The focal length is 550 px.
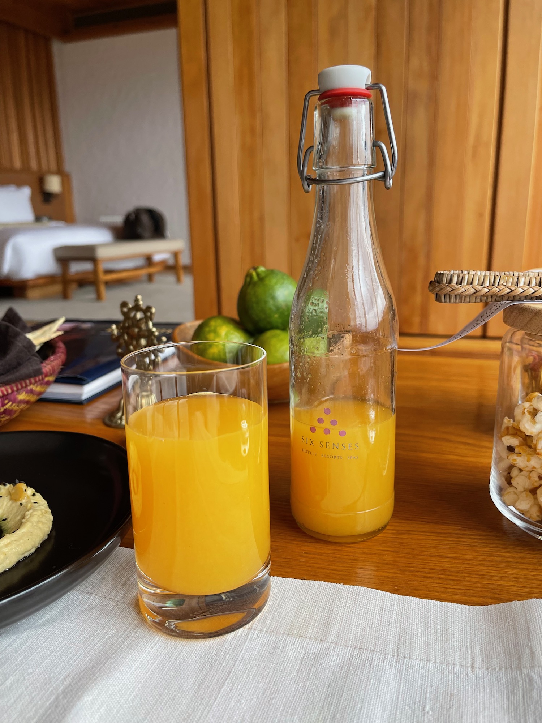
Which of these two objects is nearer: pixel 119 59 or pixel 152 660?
pixel 152 660

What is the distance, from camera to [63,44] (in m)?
7.65

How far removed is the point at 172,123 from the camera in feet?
24.3

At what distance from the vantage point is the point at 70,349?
104 centimetres

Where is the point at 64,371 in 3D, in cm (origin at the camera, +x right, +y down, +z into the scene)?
(-34, 2, 91)

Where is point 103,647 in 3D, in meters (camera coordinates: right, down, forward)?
(-0.11, 0.19, 0.37)

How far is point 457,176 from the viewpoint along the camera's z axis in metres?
1.45

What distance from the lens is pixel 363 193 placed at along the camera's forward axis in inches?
17.5

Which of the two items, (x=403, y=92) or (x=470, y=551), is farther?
(x=403, y=92)

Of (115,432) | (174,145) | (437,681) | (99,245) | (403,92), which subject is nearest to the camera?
(437,681)

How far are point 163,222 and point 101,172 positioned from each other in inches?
73.9

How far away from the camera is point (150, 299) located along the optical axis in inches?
211

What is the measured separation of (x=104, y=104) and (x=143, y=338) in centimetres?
809

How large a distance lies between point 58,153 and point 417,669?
881 centimetres

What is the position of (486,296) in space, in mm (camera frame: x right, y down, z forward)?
(170, -51, 435)

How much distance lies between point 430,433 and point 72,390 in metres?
0.54

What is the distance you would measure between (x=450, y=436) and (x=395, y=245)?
97cm

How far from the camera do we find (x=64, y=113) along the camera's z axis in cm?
792

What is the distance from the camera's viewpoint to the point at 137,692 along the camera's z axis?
13.0 inches

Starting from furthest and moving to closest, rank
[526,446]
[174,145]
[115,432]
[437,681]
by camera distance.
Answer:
[174,145], [115,432], [526,446], [437,681]

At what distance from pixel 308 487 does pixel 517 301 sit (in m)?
0.23

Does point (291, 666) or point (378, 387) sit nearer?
point (291, 666)

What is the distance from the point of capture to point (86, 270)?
5.92 meters
